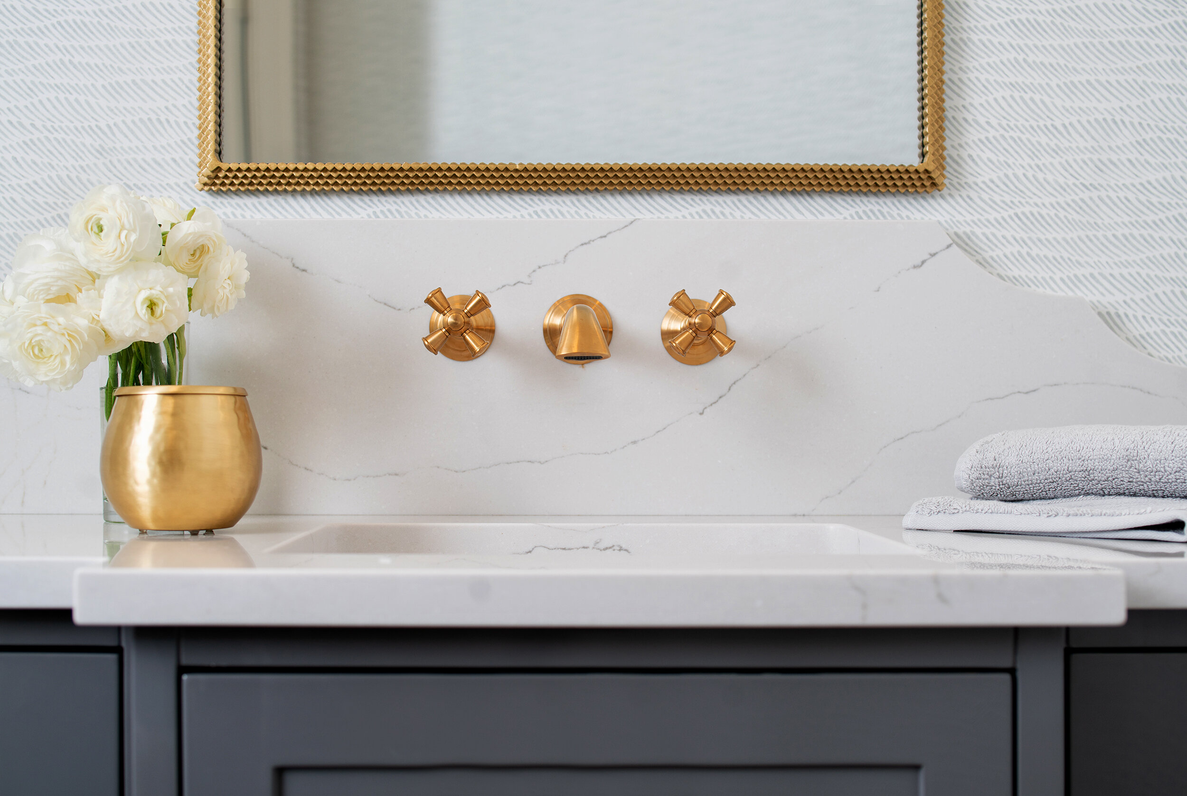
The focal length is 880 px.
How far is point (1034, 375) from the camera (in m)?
0.802
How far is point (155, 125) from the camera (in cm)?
82.8
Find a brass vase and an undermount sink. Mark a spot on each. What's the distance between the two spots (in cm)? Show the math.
Brass vase: at (181, 457), depth: about 60.8 cm
Undermount sink: at (591, 541), depth: about 73.6 cm
Offset in the image plane: about 29.5 cm
Depth offset = 73.6 - 60.8 = 12.8 cm
Distance = sqrt(offset in the image plane^2 + depth offset^2) = sqrt(29.5^2 + 12.8^2) = 32.2 cm
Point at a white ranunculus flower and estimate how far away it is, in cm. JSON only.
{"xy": [114, 229], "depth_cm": 62.9}
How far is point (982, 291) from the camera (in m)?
0.805
